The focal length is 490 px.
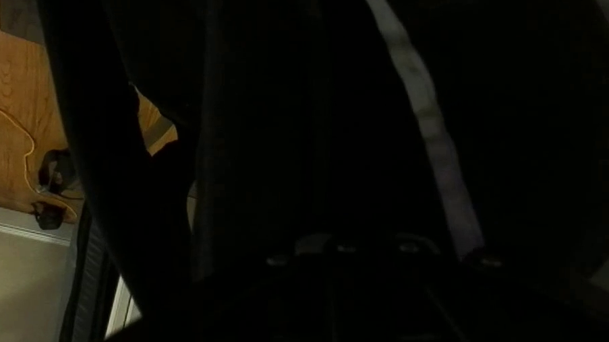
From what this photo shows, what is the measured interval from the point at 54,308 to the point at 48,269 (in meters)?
0.218

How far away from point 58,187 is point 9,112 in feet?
1.709

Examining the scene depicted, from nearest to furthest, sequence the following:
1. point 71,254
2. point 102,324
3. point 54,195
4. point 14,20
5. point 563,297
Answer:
point 563,297, point 14,20, point 102,324, point 71,254, point 54,195

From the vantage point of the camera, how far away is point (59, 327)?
2.028m

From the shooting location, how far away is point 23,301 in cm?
247.8

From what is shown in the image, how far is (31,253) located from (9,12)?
250.2cm

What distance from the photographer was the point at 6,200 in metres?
2.581

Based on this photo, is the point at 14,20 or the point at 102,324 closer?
the point at 14,20

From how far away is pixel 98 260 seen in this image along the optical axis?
2.119 meters

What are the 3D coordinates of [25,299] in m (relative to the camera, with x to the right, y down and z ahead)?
(-1.479, 0.686, 2.485)

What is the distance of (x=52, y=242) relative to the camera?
267.8 centimetres

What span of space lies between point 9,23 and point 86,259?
1.810 metres

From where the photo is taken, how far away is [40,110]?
6.248ft

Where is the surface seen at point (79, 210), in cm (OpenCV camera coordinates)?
(-122.0, 21.3, 257.4)

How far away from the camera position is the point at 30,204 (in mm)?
2614

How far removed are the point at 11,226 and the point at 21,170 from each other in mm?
511

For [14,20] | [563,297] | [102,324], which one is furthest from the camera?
[102,324]

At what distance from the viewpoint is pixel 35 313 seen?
2.473 m

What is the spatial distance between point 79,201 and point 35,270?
48.3 cm

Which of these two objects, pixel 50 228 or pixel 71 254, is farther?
pixel 50 228

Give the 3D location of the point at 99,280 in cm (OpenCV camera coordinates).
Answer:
(-89.9, 48.0, 208.1)

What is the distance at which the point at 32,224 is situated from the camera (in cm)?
267.7
